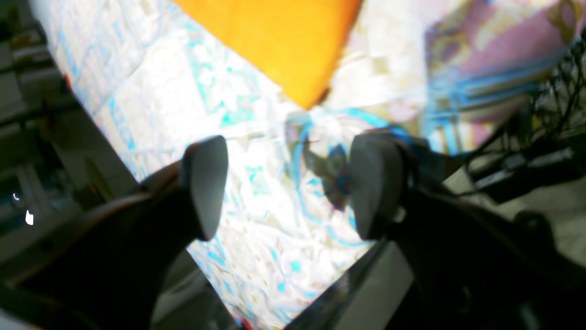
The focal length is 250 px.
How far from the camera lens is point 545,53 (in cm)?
7.7

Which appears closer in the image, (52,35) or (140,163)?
(140,163)

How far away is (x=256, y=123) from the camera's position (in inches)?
6.96

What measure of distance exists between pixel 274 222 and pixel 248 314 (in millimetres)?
219

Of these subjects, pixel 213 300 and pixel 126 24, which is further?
pixel 213 300

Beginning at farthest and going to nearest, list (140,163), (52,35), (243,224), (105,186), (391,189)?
(105,186) → (52,35) → (140,163) → (243,224) → (391,189)

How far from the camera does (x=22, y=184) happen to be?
204.4cm

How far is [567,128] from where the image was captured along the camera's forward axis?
54.4 cm

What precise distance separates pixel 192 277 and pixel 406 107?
231.6 cm

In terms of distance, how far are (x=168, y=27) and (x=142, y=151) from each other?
0.845ft

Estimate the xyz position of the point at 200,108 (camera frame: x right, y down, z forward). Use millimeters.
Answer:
(-86, -53, 224)

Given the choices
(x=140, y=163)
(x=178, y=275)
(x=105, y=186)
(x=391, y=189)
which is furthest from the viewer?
(x=178, y=275)

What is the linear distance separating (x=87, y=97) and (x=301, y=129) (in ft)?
2.015

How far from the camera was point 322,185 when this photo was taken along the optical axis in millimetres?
152

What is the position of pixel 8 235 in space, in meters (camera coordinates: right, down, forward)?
(-1.910, 0.453, 1.604)

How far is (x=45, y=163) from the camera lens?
2136 mm

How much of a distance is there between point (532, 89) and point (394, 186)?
0.206 feet

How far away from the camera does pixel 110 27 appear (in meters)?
0.302

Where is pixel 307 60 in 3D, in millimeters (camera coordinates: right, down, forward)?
(6, -53, 124)

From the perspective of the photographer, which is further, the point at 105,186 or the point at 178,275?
the point at 178,275

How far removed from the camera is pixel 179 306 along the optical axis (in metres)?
1.886

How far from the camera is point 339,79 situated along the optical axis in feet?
0.387
